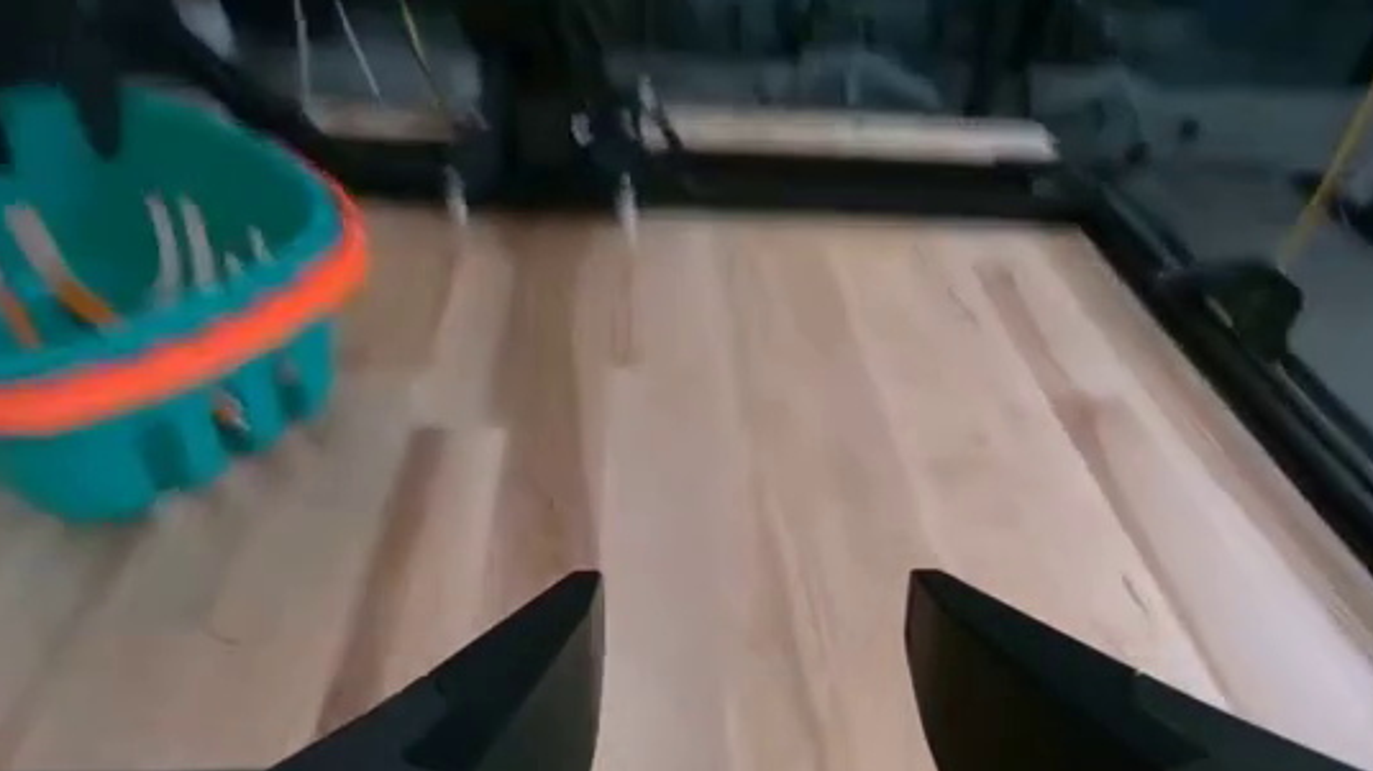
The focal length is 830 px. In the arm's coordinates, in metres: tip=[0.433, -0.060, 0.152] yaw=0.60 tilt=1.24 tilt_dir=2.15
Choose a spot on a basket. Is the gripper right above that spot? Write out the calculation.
Basket: at (98, 408)
Spot straight below the gripper: below the image
Error right in the image ≈ -0.183 m
Error up in the image ≈ 0.128 m
Image right, in the arm's axes = (cos(yaw), sin(yaw)) = (cos(0.60), sin(0.60)) = (0.825, 0.565)
Image up, in the arm's axes = (-sin(yaw), cos(yaw)) = (-0.565, 0.825)
Move = error right × image right + error up × image up = -0.183 × (0.825, 0.565) + 0.128 × (-0.565, 0.825) = (-0.223, 0.002) m
Goal = tip + move = (0.433, -0.060) + (-0.223, 0.002) = (0.210, -0.058) m
Distance to move = √((-0.223)² + 0.002²) = 0.223 m
Lined up (within 0.02 m)? 0.223 ≥ 0.02, so no
